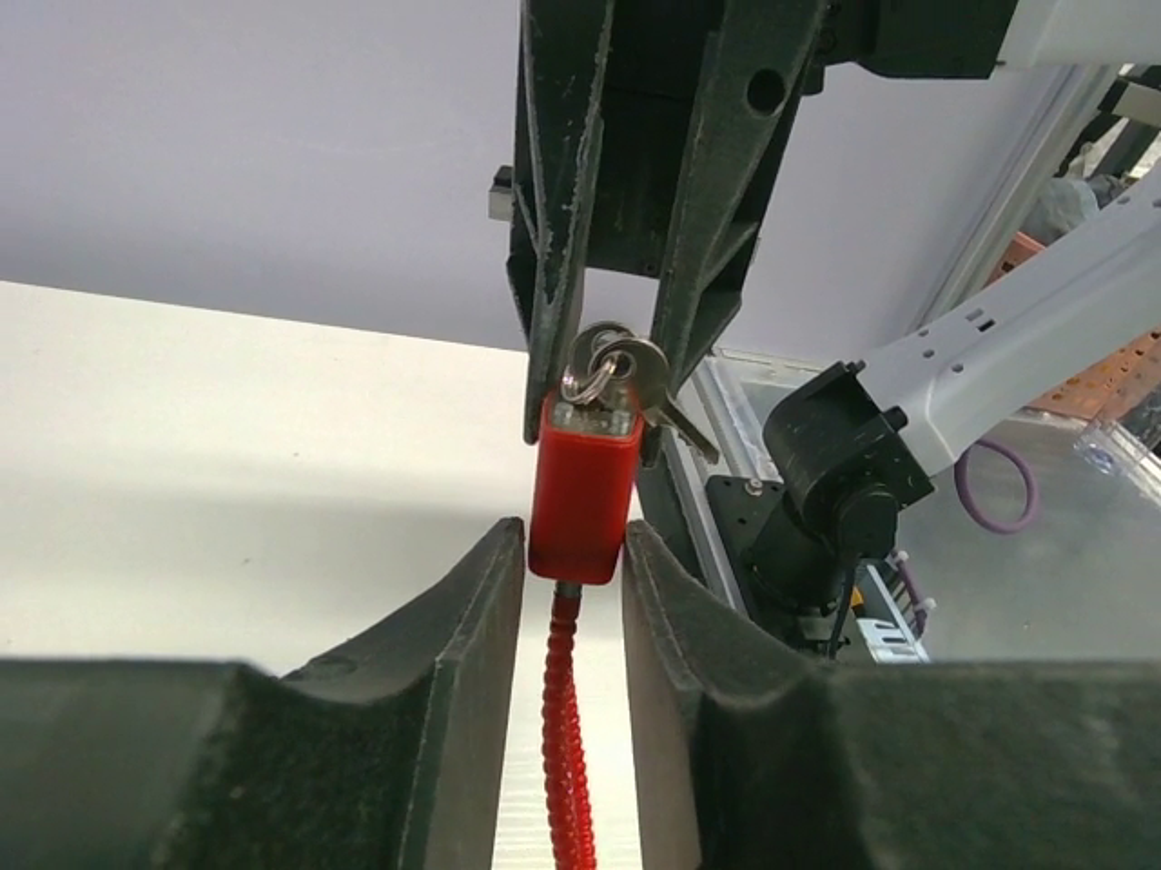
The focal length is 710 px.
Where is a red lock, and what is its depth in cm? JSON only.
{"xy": [590, 443], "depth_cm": 12.1}
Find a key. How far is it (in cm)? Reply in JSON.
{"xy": [643, 363], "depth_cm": 13.0}
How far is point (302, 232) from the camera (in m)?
0.602
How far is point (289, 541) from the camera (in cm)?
41.2
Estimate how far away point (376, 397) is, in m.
0.537
